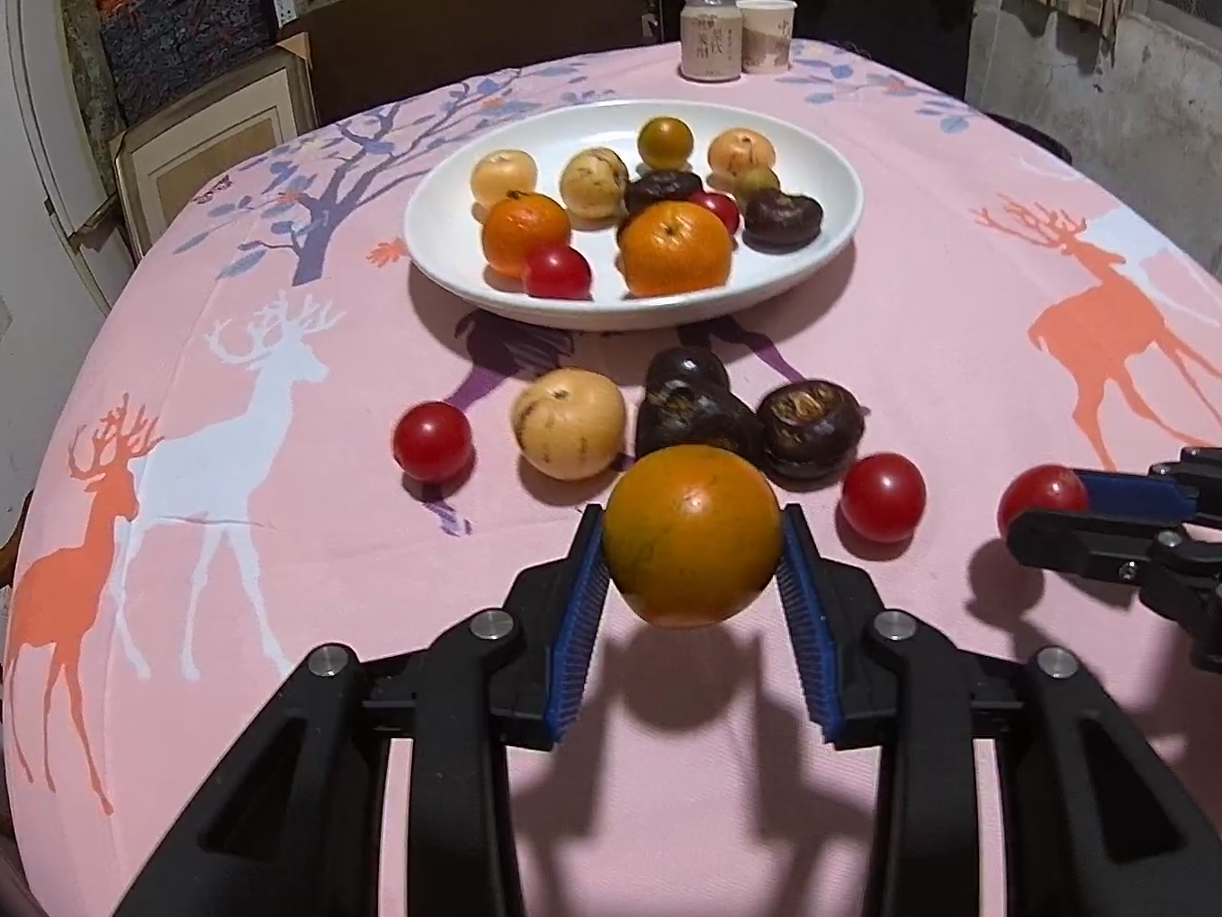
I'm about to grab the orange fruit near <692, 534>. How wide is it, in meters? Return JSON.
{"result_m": 0.037}

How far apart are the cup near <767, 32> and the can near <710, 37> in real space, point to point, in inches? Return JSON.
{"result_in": 2.8}

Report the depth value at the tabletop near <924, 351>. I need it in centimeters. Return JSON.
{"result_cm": 24.4}

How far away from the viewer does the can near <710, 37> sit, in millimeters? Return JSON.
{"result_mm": 491}

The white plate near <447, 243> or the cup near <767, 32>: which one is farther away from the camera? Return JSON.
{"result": "cup"}

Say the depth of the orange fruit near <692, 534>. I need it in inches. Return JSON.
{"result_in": 3.9}

